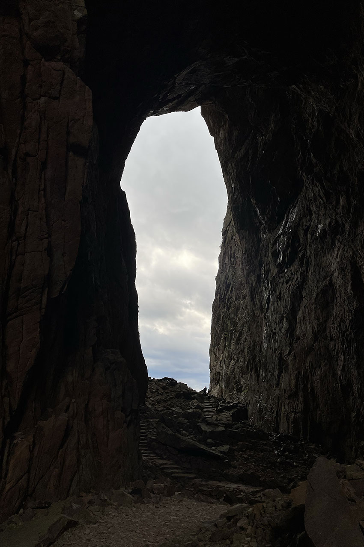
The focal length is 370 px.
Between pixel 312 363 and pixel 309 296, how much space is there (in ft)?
10.2

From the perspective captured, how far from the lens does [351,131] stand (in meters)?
12.2

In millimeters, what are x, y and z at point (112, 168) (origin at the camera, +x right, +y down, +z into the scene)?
(-3265, -4983, 17297)

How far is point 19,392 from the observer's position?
30.0 ft

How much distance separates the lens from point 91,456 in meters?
10.9

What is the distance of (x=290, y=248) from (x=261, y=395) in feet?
28.9

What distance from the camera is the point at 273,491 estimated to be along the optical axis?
31.0ft

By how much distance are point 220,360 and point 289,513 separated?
92.0 ft

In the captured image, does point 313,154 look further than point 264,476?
Yes

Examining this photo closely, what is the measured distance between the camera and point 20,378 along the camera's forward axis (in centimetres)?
923

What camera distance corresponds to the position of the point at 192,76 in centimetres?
1708

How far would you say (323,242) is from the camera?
1623 cm

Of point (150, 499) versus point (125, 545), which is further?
point (150, 499)

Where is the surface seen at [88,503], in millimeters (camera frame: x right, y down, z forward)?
(-2423, 5945, 9445)

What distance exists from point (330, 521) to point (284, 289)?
1535cm

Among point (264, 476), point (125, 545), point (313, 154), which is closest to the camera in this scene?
point (125, 545)

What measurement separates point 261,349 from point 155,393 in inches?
287

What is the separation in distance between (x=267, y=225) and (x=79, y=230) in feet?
46.4

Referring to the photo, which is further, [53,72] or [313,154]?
[313,154]

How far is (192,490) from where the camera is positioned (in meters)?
11.4

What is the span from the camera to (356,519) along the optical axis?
5027 mm

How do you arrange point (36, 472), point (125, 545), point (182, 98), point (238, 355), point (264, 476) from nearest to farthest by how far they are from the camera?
point (125, 545) < point (36, 472) < point (264, 476) < point (182, 98) < point (238, 355)

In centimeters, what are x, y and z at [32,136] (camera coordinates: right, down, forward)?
(-414, -378, 1012)
